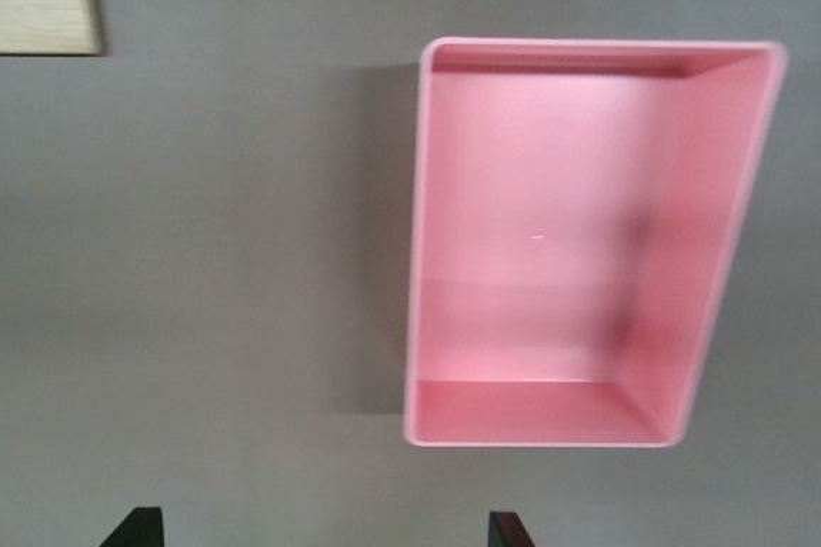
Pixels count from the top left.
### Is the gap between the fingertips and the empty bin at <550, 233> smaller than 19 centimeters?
no

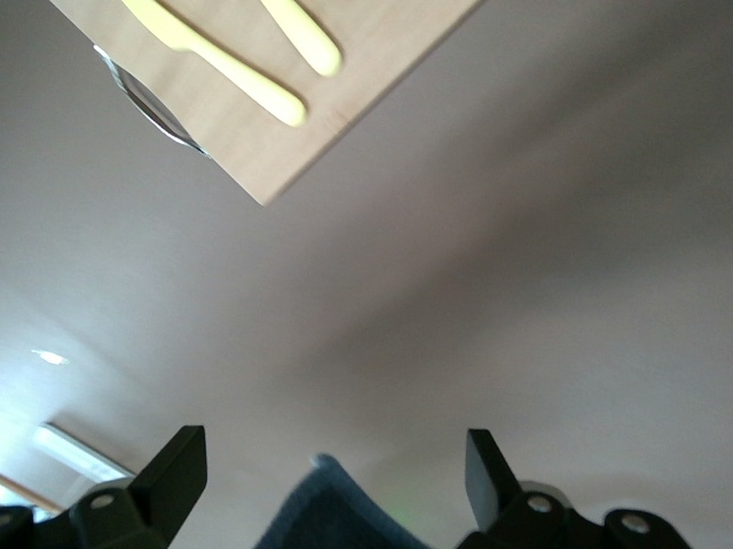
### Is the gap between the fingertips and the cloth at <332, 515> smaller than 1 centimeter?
no

